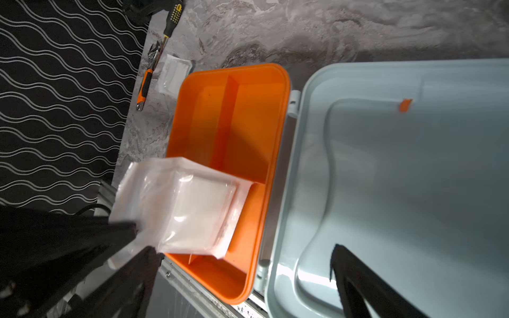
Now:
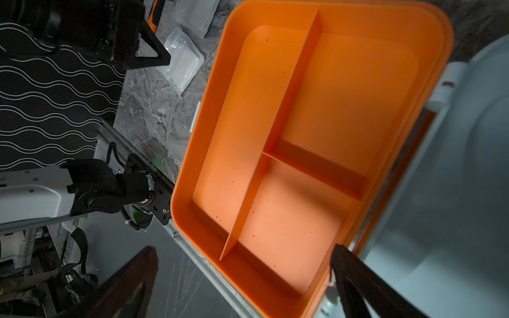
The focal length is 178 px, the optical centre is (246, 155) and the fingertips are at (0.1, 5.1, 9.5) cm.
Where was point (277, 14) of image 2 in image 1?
[210, 79]
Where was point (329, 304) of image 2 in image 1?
[261, 269]
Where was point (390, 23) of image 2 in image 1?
[265, 75]
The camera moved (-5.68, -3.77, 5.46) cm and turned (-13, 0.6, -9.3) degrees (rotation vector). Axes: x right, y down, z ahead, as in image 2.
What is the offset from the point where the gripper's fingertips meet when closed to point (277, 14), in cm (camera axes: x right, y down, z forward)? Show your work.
In image 1: (210, 79)
Lens distortion: small
Without the rotation = (210, 79) rotated by (13, -0.6, 9.3) degrees = (221, 19)
Parallax in x = 221 - 277 = -56 px
Pixels from centre = 221 - 246 = -25 px
Depth = (focal length · move right - pixels from centre · move ahead) / parallax = (178 · (-5.68) - (-25) · 5.46) / (-56) = (-1011.04 - (-136.5)) / (-56) = -874.54 / (-56) = 15.6 cm
Right of the camera ≈ 2.7 cm
Down from the camera ≈ -11.5 cm
Offset = (right, down, depth) - fingertips = (2.7, -11.5, 15.6) - (0.1, 5.1, 9.5) = (2.6, -16.6, 6.1) cm
Between the fingers? no
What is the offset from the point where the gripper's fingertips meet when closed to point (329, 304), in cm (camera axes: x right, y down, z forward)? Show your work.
In image 1: (261, 269)
Lens distortion: small
Without the rotation = (261, 269) rotated by (13, -0.6, 9.3) degrees = (244, 219)
Parallax in x = 244 - 329 = -85 px
Pixels from centre = 244 - 246 = -2 px
Depth = (focal length · move right - pixels from centre · move ahead) / parallax = (178 · (-5.68) - (-2) · 5.46) / (-85) = (-1011.04 - (-10.92)) / (-85) = -1000.12 / (-85) = 11.8 cm
Right of the camera ≈ 5.5 cm
Down from the camera ≈ 9.2 cm
Offset = (right, down, depth) - fingertips = (5.5, 9.2, 11.8) - (0.1, 5.1, 9.5) = (5.4, 4.1, 2.3) cm
Between the fingers? no
